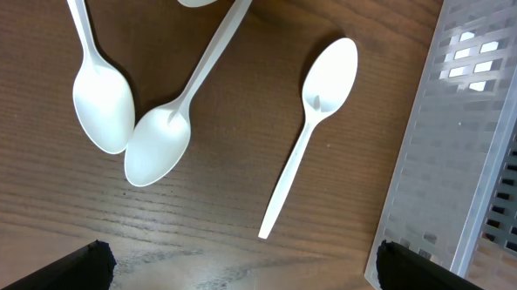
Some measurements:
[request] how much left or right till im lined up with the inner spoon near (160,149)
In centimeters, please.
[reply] Left by 5.6 cm.
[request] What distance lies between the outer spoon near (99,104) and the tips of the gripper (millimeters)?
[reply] 148 mm.
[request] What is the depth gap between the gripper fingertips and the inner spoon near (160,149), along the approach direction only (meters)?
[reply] 0.110 m.
